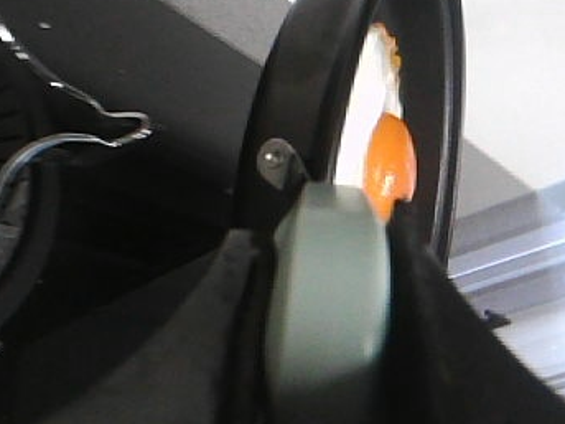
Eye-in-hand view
### Is point (x=300, y=423) farther from the camera than point (x=313, y=5), or is it the other way around?
point (x=313, y=5)

### Estimate depth: point (x=516, y=183). Report lengths in m.
1.167 m

### please estimate depth for point (x=149, y=185)
Report lengths in m.
0.461 m

### Need to know the nearer one: point (x=546, y=4) or point (x=381, y=233).
point (x=381, y=233)

### What's the as-the-crow-flies distance from point (x=313, y=5) to point (x=516, y=183) in m?
1.030 m

### Guess how far point (x=345, y=388) is from the lens. Report lengths in m.
0.101 m

### What's the length of the vector from point (x=345, y=388) to point (x=546, y=4) in m?
0.733 m

